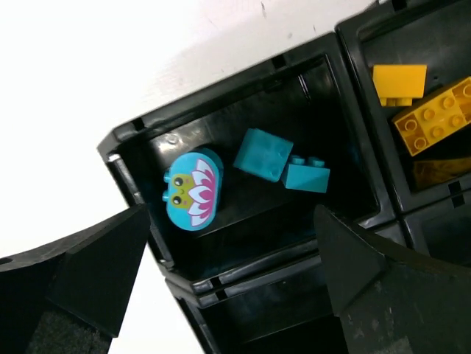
gripper to the black tray at (x=429, y=33): go left or go right?
Answer:
Aligning the TCP with the black tray at (x=429, y=33) requires a shift to the right.
How far away along the pointing direction is the black tray at (x=429, y=33) from the gripper fingertips?
Answer:
The along-axis distance from the fingertips to the black tray at (x=429, y=33) works out to 15.1 centimetres.
